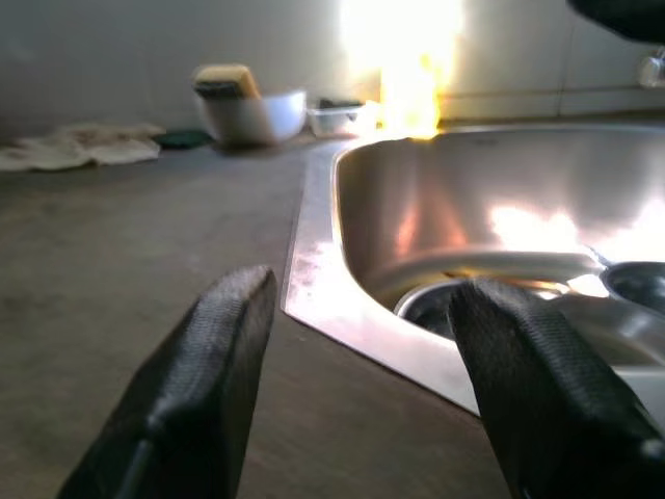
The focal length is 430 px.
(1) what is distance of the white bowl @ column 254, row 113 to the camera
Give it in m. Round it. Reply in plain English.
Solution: Relative to the camera, the white bowl @ column 254, row 113 sits at a depth of 0.49 m.
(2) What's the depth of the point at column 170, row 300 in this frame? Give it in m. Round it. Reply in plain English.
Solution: The distance between the lens and the point at column 170, row 300 is 0.20 m.
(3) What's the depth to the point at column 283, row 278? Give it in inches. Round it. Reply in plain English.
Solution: The point at column 283, row 278 is at a depth of 8 in.
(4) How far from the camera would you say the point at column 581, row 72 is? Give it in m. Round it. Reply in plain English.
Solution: The point at column 581, row 72 has a depth from the camera of 0.59 m.
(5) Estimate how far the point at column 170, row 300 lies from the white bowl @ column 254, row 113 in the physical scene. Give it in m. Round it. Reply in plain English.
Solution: In the real scene, the white bowl @ column 254, row 113 and the point at column 170, row 300 are separated by 0.34 m, point to point.
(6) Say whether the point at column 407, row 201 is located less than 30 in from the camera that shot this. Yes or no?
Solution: yes
